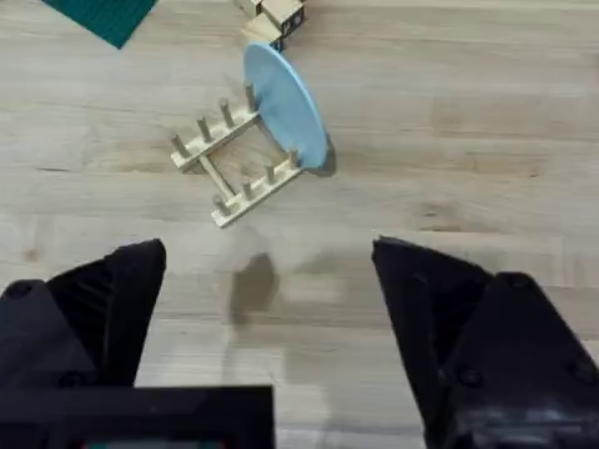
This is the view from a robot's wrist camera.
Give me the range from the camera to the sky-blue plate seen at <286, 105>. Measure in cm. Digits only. 37.2
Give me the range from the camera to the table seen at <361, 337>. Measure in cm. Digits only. 41.6
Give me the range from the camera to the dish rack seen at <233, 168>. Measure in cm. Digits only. 43.4
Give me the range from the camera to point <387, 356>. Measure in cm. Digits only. 41.5
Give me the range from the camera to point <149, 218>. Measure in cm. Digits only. 42.4
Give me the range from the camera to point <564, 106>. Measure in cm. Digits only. 45.7
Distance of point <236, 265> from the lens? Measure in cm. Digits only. 42.1
